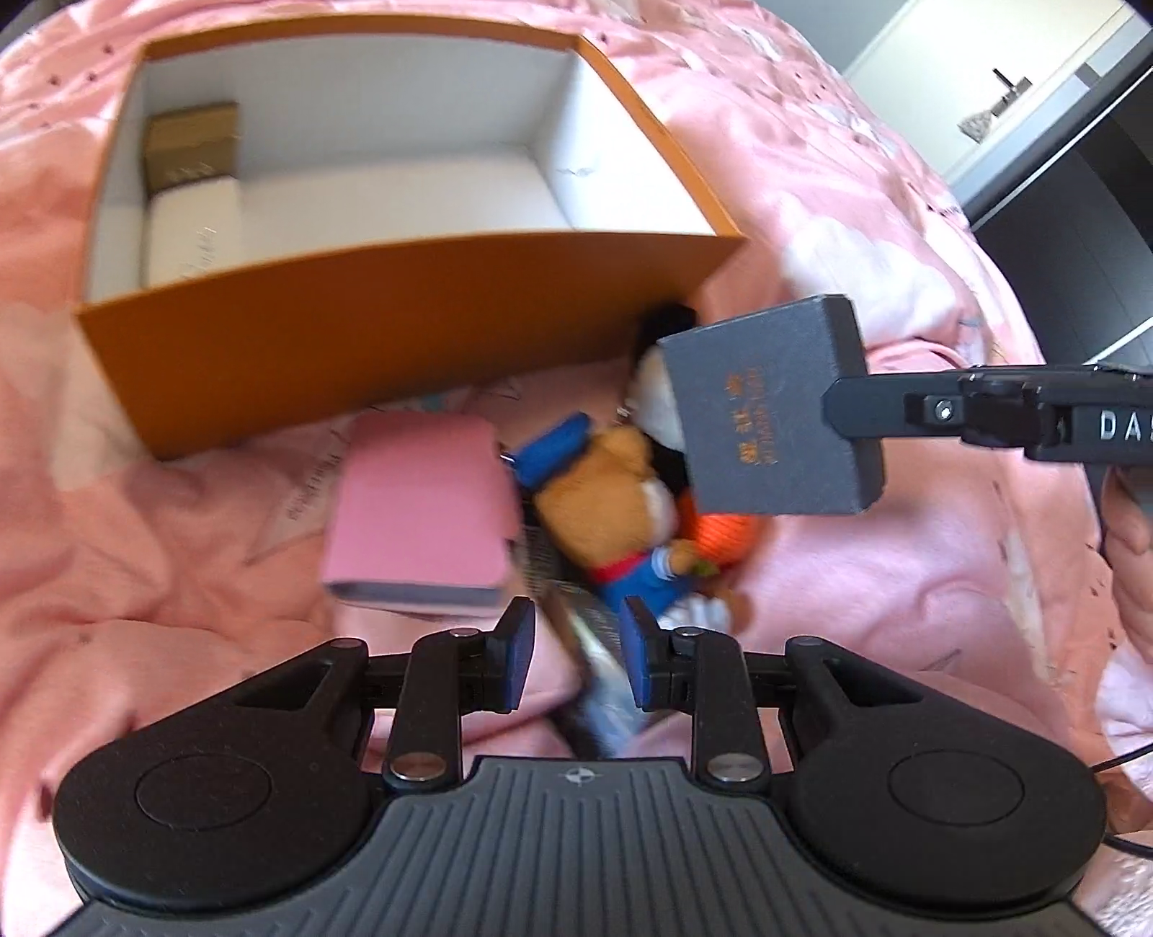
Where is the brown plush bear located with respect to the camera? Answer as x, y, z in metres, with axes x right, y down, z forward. (0.015, 0.006, 0.226)
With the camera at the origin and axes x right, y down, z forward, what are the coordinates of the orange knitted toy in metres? (0.072, 0.023, 0.251)
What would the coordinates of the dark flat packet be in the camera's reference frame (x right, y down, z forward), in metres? (0.008, 0.075, 0.206)
